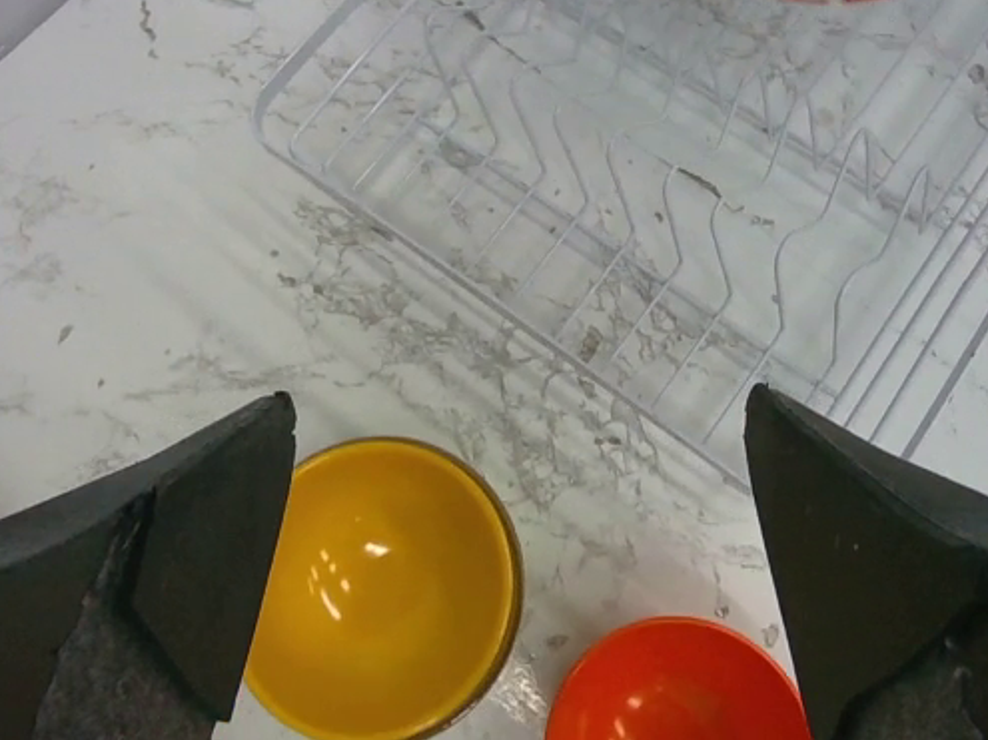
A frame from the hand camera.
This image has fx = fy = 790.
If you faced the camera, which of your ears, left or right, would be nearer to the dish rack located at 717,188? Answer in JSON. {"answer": "left"}
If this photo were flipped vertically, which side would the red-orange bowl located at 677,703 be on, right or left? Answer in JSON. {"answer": "right"}
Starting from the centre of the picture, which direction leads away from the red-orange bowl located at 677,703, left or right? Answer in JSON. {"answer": "left"}
